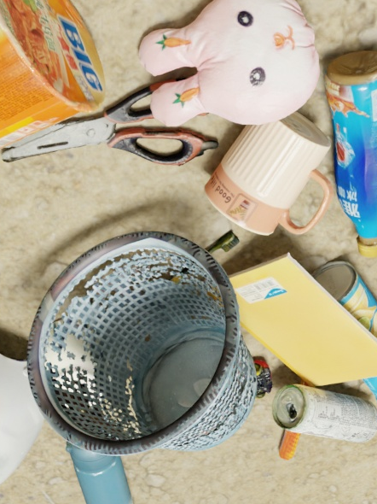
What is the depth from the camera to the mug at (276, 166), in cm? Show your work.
Opposite edges: (204, 189), (332, 189)
True span across the view ≈ 12.5 cm
Span in pixels = 332 - 204 = 128 px
Focal length ≈ 780 px
Depth = focal length · true span / span in pixels = 780 · 12.5 / 128 = 76.2 cm
